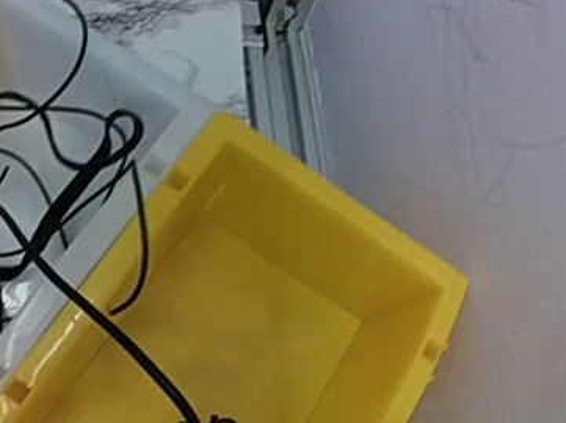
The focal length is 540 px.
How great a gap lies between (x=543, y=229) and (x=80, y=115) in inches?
7.38

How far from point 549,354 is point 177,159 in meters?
0.144

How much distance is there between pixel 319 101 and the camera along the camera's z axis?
361mm

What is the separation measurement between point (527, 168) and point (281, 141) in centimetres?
19.5

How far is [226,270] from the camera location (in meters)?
0.258

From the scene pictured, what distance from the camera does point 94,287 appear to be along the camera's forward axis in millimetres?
164

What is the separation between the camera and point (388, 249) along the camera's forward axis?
0.656ft

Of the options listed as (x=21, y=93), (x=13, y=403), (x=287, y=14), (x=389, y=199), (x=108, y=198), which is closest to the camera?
(x=13, y=403)

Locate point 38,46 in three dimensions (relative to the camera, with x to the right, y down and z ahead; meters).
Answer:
(-0.102, -0.069, 0.203)

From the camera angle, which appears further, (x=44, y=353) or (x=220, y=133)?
(x=220, y=133)

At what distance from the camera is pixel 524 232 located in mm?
175

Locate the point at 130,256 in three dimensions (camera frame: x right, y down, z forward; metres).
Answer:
(-0.049, 0.015, 0.171)

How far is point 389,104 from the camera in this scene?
269 millimetres

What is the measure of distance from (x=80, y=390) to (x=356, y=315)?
0.135m

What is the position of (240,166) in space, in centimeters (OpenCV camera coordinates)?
(-1.6, -1.7, 20.7)

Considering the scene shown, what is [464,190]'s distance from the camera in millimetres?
211

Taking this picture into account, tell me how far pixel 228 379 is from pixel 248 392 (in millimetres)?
11

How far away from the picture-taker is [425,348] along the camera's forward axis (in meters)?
0.191

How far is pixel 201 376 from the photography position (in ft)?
0.779

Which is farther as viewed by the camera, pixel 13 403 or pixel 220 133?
pixel 220 133

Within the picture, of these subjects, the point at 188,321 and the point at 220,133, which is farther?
the point at 188,321

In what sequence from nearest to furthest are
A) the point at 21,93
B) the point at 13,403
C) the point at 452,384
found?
the point at 13,403, the point at 452,384, the point at 21,93

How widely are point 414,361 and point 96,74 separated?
0.163m
